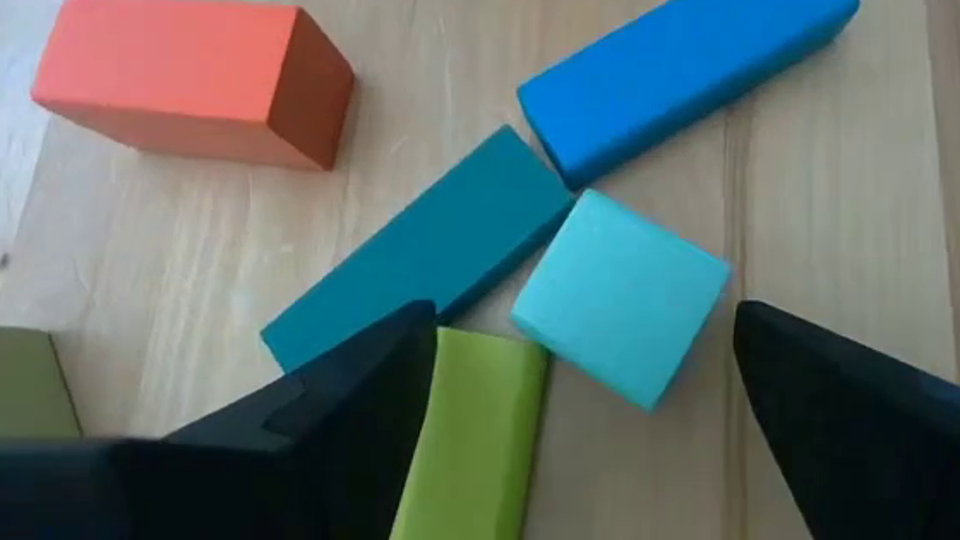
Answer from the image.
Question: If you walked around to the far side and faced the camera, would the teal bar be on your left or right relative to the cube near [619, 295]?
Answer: right

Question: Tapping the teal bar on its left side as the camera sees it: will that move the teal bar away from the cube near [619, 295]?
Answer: no

